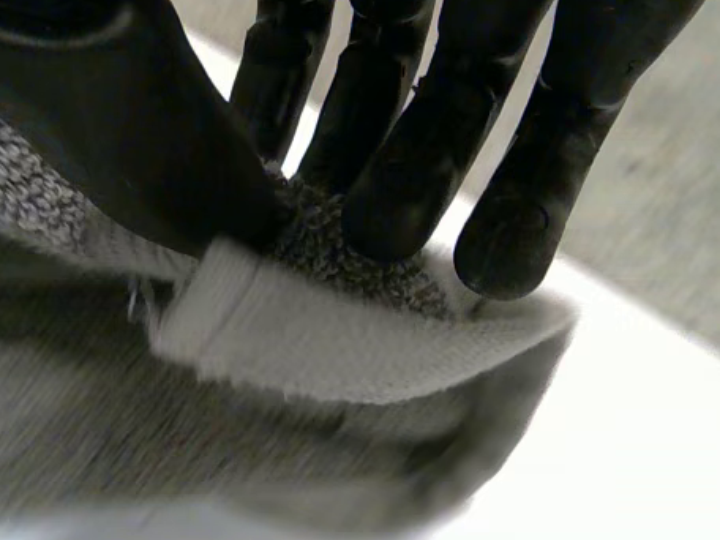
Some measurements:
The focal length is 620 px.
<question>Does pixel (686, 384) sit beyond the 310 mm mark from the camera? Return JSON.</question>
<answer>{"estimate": true}</answer>
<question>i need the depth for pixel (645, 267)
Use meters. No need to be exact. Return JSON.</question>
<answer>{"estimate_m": 0.63}</answer>
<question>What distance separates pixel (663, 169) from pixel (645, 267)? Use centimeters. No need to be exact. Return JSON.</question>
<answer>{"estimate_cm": 9}</answer>
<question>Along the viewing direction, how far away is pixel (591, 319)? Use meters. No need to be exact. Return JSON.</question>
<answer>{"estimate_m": 0.53}</answer>
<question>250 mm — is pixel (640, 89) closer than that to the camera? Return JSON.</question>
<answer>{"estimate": false}</answer>
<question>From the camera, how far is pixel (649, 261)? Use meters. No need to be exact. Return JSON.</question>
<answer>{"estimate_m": 0.62}</answer>
